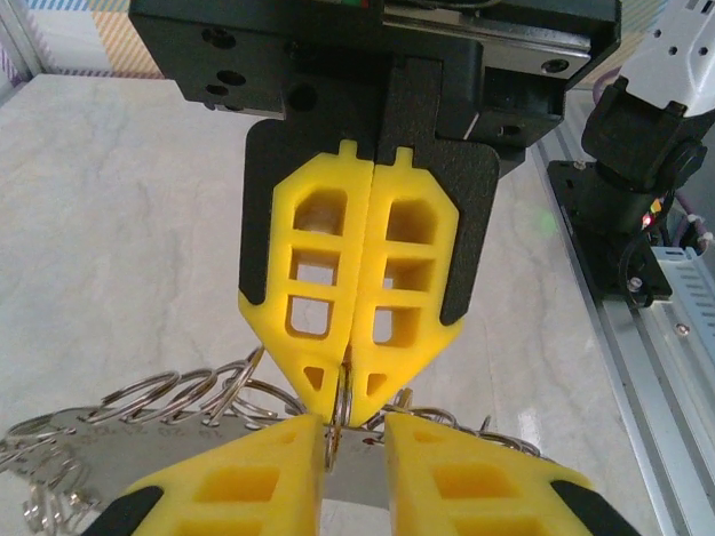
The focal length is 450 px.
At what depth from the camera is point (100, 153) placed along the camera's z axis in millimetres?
534

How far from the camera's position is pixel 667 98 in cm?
33.8

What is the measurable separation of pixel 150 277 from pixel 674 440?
44.5cm

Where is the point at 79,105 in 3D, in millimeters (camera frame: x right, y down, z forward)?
(-384, -224, 607)

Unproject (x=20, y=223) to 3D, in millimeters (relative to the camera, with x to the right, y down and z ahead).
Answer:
(-348, -46, 453)

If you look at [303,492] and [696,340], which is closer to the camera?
[303,492]

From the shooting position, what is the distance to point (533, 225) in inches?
18.50

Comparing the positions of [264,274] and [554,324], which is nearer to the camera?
[264,274]

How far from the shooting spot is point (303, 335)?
10.0cm

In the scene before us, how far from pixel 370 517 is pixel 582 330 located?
0.235m

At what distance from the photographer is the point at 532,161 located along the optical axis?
1.787 ft

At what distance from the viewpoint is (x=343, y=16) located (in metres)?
0.086

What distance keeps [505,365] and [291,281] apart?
1.008 ft

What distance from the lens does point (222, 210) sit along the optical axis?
473 mm

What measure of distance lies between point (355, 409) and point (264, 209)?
0.164ft

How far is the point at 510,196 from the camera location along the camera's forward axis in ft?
1.642

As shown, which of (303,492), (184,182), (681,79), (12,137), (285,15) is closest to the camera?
(303,492)
